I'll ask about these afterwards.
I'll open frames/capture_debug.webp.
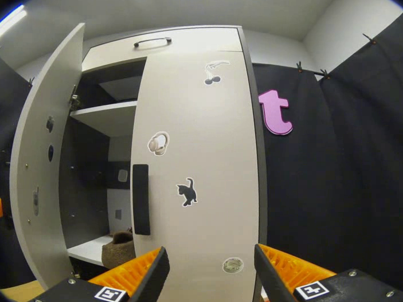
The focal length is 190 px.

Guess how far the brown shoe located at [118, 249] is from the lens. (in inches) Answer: 12.6 in
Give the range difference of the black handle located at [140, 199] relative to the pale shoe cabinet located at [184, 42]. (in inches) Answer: -5.4 in
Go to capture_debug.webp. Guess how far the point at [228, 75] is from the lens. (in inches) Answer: 15.0 in
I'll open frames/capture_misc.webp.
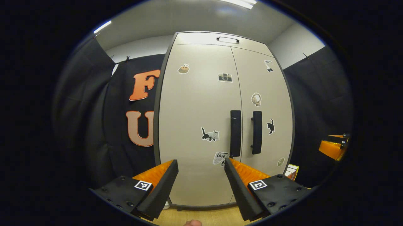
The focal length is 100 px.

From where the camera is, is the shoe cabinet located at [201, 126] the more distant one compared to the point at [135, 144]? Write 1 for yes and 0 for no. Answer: 0
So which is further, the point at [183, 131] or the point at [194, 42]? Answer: the point at [194, 42]
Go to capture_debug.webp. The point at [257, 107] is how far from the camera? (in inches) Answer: 14.2 in
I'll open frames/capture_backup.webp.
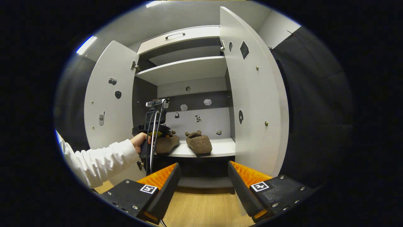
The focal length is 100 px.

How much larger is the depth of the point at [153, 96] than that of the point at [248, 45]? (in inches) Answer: 20.1 in
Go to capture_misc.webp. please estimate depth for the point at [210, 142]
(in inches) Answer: 11.3 in
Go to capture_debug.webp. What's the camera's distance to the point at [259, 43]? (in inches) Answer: 58.3 in
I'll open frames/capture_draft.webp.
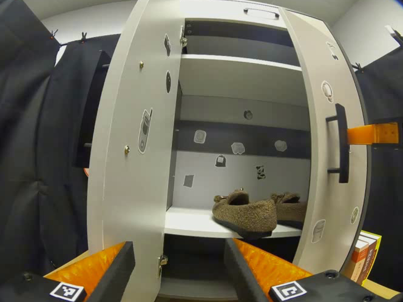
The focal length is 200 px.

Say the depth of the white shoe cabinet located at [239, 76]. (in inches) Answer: 21.0 in
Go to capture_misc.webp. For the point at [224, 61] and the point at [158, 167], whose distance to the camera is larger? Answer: the point at [224, 61]
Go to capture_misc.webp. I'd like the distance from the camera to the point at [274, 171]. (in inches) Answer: 10.4 in
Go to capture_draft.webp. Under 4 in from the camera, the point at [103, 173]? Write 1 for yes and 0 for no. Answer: 0
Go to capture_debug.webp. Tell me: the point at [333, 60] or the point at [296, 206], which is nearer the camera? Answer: the point at [296, 206]
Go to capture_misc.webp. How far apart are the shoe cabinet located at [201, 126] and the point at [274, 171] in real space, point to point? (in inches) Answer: 15.1 in
